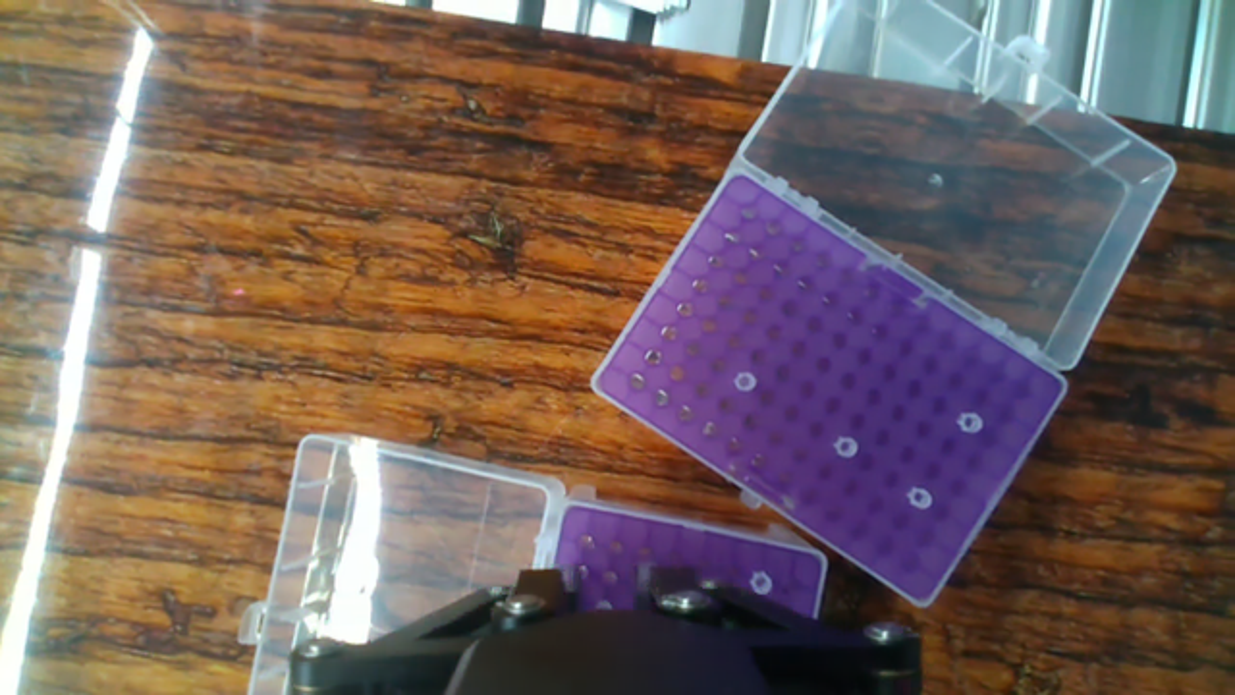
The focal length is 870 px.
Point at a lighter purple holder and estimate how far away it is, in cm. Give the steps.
Pixel: (830, 387)
Opposite edges: (661, 276), (999, 497)
Size in pixels = sqrt((999 - 661)^2 + (497 - 276)^2) = 404 px
Real size: about 12.1 cm
Depth = focal length * real size / size in pixels = 870 * 12.1 / 404 = 26.1 cm
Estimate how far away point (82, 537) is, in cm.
30.2
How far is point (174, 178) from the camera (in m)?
0.306
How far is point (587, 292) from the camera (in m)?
0.309
